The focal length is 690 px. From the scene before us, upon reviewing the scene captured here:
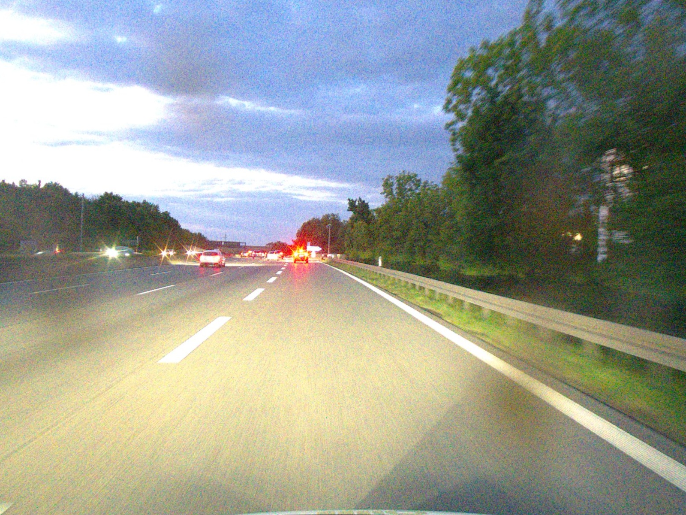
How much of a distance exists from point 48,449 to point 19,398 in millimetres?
2256

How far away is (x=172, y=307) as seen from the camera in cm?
1847

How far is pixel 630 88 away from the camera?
46.9ft

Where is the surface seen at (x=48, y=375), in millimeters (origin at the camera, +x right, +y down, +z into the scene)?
(-3587, 1371, 8404)

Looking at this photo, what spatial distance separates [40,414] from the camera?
6.45 metres

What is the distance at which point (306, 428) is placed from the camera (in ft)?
19.6

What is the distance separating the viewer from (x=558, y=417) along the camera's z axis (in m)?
6.60

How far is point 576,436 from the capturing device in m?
5.91

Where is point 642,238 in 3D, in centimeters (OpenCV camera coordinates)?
(603, -37, 1402)

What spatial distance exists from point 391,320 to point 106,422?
10.1 m

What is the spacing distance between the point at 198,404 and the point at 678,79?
36.7ft

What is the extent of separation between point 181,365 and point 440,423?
4.23 meters

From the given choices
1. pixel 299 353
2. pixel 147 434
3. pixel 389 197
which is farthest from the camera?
pixel 389 197

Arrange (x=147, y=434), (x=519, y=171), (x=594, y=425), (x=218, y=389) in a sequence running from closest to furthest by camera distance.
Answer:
(x=147, y=434)
(x=594, y=425)
(x=218, y=389)
(x=519, y=171)

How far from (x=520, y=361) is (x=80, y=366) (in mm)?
6042

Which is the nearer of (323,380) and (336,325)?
(323,380)

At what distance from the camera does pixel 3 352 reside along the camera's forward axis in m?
10.2

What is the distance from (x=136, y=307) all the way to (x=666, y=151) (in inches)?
521

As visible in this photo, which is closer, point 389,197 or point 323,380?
point 323,380

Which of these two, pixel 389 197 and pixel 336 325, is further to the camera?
pixel 389 197

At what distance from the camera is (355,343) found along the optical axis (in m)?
11.8

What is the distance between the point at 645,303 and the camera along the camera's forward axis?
43.8 feet

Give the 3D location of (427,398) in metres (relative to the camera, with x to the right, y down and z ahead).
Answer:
(0.90, 1.43, 7.38)
